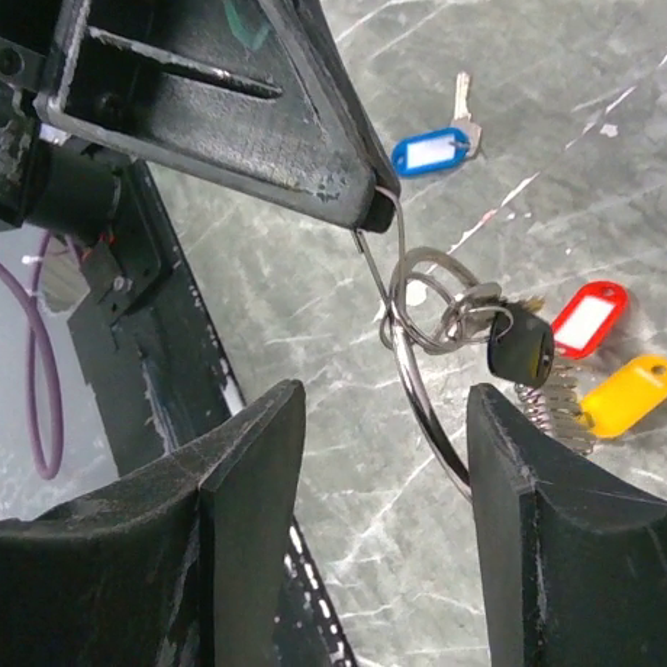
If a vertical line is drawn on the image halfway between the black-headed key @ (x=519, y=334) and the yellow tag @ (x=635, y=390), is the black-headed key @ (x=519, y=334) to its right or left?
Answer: left
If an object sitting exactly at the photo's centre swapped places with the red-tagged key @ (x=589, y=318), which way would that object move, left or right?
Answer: right
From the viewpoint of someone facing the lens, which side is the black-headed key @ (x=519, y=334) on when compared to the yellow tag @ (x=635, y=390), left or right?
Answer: right
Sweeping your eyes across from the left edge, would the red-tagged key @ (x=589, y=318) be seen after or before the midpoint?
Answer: after
